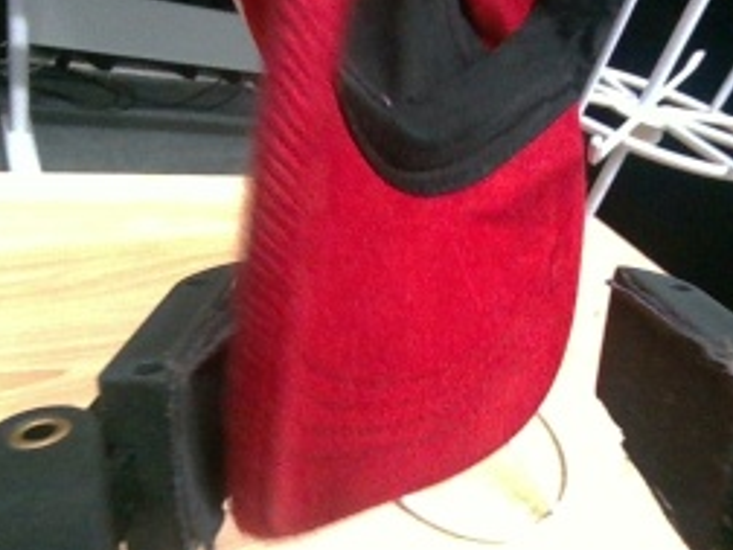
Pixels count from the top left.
Which object has the greater depth, the spot at pixel (15, 42) or the spot at pixel (239, 21)?
Answer:
the spot at pixel (239, 21)
Which object has the greater depth, the spot at pixel (466, 542) or the spot at pixel (13, 71)?
Answer:
the spot at pixel (13, 71)
Which object has the greater depth, the spot at pixel (551, 504) or the spot at pixel (91, 68)?
Answer:
the spot at pixel (91, 68)
Please give distance of the spot at pixel (239, 21) from the spot at pixel (495, 507). (Unit: m)
Answer:
1.56 meters
How far from the camera would you say the spot at pixel (495, 507) is? (Unit: m)
Answer:
0.33 meters
How far is the spot at pixel (13, 71) from the spot at pixel (91, 68)? (Unit: m)
Answer:
0.55 meters
